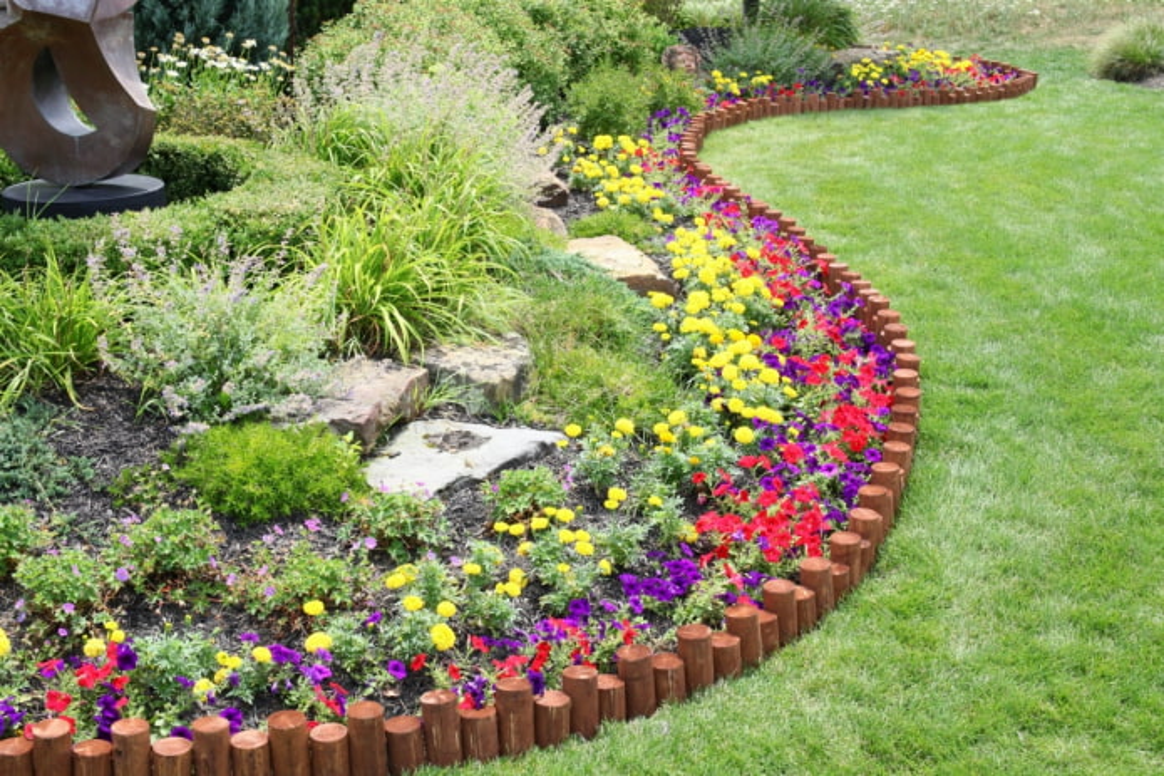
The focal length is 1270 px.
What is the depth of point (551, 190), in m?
8.160
